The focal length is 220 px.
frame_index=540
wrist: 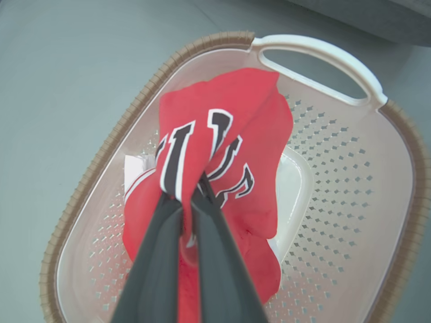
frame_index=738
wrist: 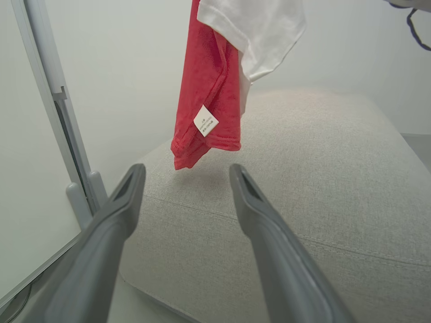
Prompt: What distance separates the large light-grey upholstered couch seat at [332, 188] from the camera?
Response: Roughly 31.8 cm from the viewpoint.

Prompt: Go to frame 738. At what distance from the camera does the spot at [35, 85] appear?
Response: I'd say 47.0 cm.

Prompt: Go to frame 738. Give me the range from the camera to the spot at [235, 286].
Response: That's 31.3 cm.

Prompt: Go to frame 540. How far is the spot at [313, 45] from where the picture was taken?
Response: Estimated at 16.3 cm.

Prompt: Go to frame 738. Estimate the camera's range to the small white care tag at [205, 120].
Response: Maybe 25.8 cm.

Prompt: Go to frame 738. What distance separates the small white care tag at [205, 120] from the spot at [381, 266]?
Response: Estimated: 24.5 cm.

